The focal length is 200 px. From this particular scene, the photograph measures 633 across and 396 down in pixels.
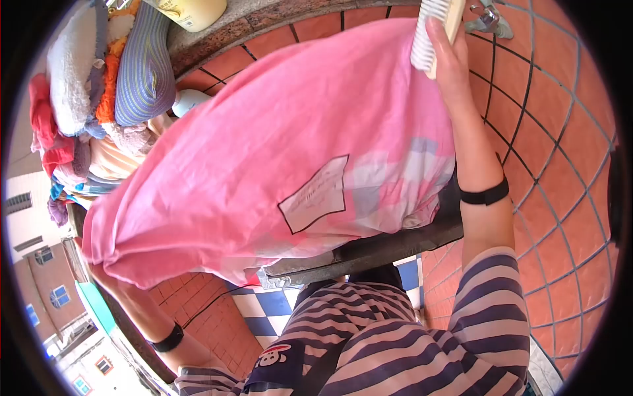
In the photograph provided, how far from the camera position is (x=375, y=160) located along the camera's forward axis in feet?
1.246

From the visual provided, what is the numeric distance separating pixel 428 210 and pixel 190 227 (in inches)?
23.52

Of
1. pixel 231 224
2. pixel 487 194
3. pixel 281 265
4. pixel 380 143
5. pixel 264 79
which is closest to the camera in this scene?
pixel 264 79

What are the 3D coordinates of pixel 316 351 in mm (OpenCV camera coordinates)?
(2, 222, 230)

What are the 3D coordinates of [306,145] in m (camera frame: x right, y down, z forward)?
(-0.010, -0.064, 0.246)

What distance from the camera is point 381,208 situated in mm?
497

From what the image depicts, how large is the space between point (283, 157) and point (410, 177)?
332mm

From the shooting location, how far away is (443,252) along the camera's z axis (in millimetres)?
901

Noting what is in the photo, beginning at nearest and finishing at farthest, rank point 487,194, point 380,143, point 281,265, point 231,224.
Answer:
point 487,194
point 231,224
point 380,143
point 281,265

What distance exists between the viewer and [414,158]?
1.318 ft

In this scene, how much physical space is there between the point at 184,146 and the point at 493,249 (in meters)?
0.374

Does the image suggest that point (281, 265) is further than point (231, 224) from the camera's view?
Yes

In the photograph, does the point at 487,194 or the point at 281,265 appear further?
the point at 281,265

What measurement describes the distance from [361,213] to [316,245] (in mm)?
140

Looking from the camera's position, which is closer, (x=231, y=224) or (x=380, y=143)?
(x=231, y=224)

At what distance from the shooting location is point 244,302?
4.617 ft

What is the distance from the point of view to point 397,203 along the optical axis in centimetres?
50.1

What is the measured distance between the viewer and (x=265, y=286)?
21.75 inches

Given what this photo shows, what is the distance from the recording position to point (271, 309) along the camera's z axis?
142.0 cm

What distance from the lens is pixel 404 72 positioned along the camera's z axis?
0.228 meters

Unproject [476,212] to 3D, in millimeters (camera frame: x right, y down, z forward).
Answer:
(219, 21, 208)

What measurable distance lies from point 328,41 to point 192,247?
0.311m

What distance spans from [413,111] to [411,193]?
23.6 centimetres
